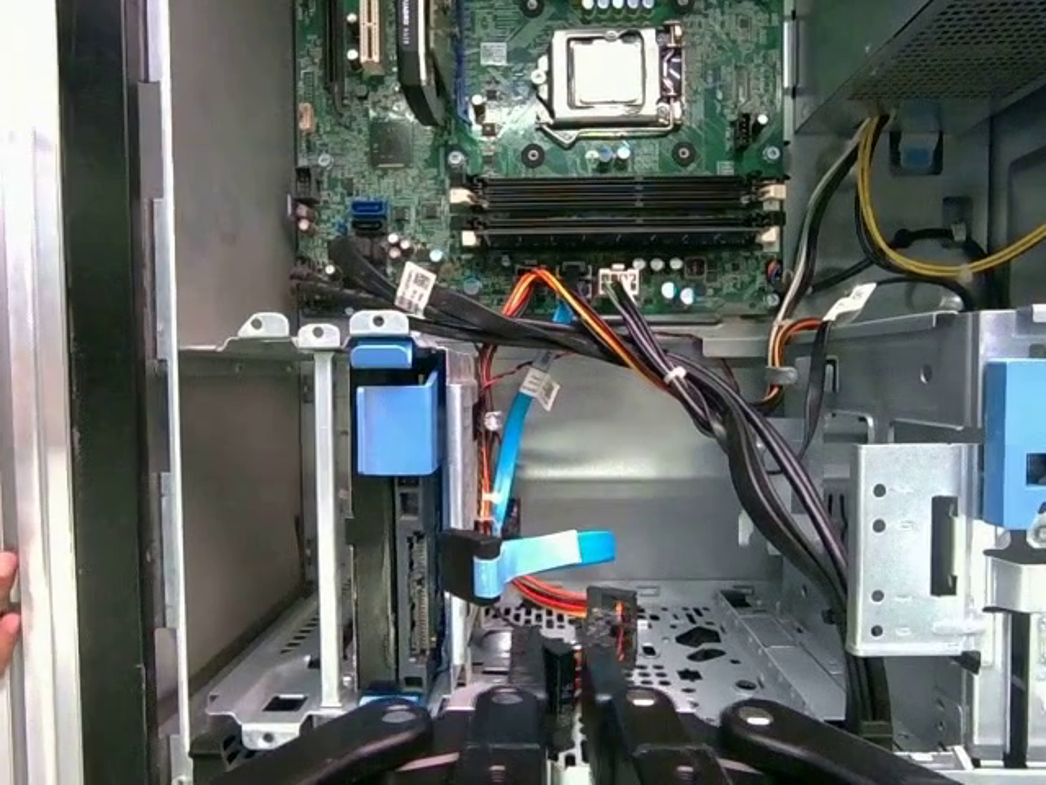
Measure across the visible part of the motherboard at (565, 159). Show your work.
Real size ≈ 24.4 cm
Edge pixels: (298, 159), (783, 159)
Size in pixels = 783 - 298 = 485 px
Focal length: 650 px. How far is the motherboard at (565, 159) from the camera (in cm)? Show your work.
Depth = focal length × real size / size in pixels = 650 × 24.4 / 485 = 32.7 cm
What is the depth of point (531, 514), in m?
0.350
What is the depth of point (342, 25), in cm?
32.2
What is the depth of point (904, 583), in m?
0.181
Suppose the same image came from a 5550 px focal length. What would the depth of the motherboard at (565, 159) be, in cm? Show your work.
Depth = focal length × real size / size in pixels = 5550 × 24.4 / 485 = 279.2 cm
